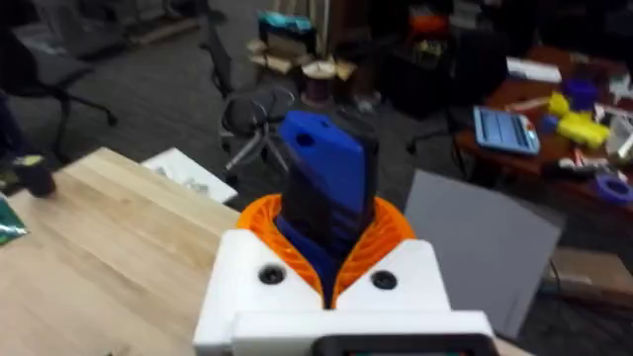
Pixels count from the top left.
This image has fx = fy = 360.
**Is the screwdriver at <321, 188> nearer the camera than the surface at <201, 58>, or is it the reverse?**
screwdriver at <321, 188>

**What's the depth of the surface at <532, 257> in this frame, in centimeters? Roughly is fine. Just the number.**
130

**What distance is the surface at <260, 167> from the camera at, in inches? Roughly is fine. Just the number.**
93

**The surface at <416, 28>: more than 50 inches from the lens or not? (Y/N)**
Y.

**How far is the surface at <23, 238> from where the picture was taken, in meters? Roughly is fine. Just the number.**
0.77

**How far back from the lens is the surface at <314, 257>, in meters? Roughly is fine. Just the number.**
0.15

